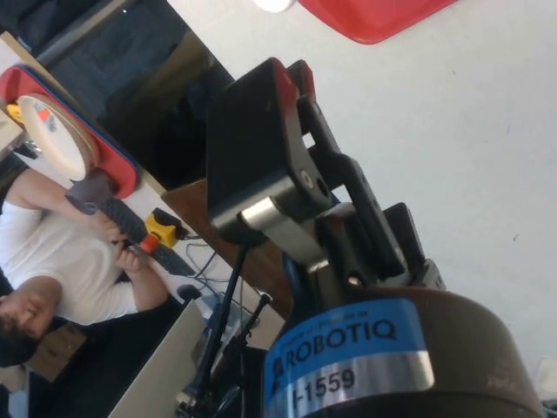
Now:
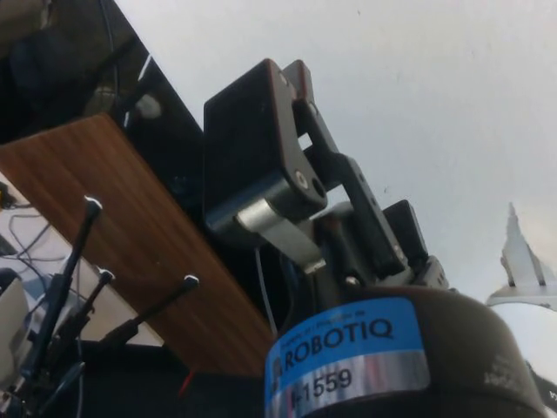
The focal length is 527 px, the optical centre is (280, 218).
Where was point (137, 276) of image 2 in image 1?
[291, 299]
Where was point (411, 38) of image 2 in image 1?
[515, 91]
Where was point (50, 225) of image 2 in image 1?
[216, 253]
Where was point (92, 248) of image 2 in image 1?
[251, 274]
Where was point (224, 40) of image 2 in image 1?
[328, 104]
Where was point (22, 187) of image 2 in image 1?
[190, 223]
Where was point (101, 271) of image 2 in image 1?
[260, 293]
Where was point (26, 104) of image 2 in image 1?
[203, 134]
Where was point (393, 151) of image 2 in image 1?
[516, 200]
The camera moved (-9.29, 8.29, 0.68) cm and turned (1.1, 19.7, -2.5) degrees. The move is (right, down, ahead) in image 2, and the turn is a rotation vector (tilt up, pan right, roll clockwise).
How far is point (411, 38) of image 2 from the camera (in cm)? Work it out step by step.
In image 1: (515, 91)
Lens distortion: small
Corrected for the turn = (515, 91) rotated by (-1.1, -19.7, 2.5) degrees = (324, 118)
Parallax in x = 324 - 411 = -87 px
Pixels from centre = 324 - 280 = 44 px
Depth = (focal length * move right - pixels from centre * move ahead) / parallax = (527 * (-9.29) - 44 * 0.68) / (-87) = (-4895.83 - 29.92) / (-87) = -4925.75 / (-87) = 56.6 cm
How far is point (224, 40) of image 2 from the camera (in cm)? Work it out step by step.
In image 1: (328, 104)
Lens distortion: small
Corrected for the turn = (328, 104) rotated by (-1.1, -19.7, 2.5) degrees = (149, 110)
Parallax in x = 149 - 224 = -75 px
Pixels from centre = 149 - 280 = -131 px
Depth = (focal length * move right - pixels from centre * move ahead) / parallax = (527 * (-9.29) - (-131) * 0.68) / (-75) = (-4895.83 - (-89.08)) / (-75) = -4806.75 / (-75) = 64.1 cm
